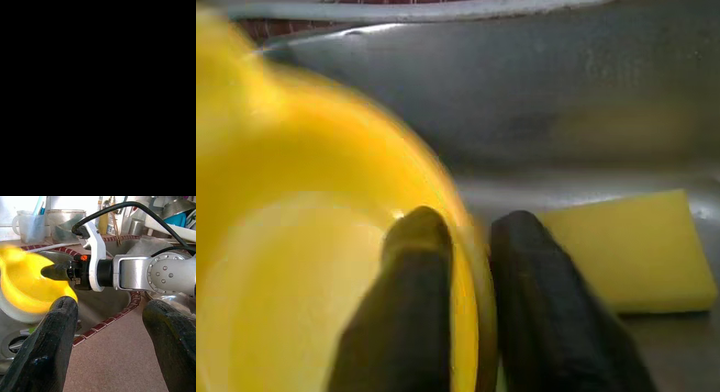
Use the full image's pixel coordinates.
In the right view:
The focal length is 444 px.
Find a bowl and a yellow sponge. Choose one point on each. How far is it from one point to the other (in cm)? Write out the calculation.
Bowl: at (253, 274), depth: about 14.4 cm
Yellow sponge: at (637, 253), depth: about 23.9 cm
Offset in the image plane: about 16.9 cm
Depth offset = 23.9 - 14.4 = 9.5 cm
Distance = sqrt(offset in the image plane^2 + depth offset^2) = sqrt(16.9^2 + 9.5^2) = 19.4 cm
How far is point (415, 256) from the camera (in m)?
0.07
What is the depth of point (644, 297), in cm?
22.8
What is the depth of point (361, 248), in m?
0.13
